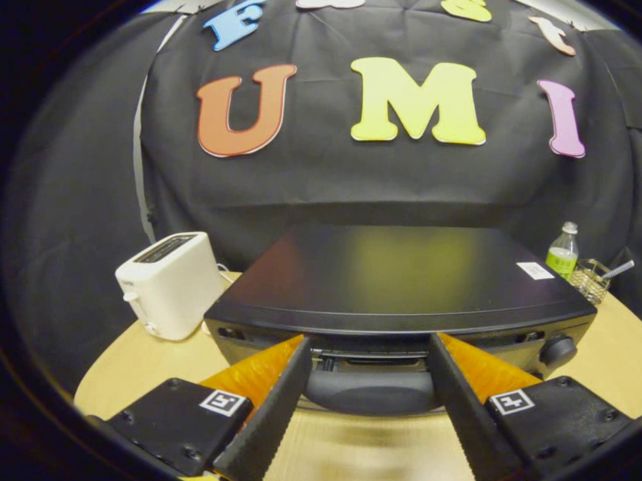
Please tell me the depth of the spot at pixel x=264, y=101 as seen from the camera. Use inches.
Close to 21.6 in.
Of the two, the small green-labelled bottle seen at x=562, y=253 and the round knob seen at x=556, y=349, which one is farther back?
The small green-labelled bottle is deeper.
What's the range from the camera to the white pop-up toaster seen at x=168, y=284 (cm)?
About 35.4 cm from the camera.
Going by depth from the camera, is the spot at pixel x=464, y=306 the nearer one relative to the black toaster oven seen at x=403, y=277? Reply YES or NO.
YES
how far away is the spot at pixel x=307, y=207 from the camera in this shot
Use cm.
59.9 cm.
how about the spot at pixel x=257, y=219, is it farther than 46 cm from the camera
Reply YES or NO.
YES
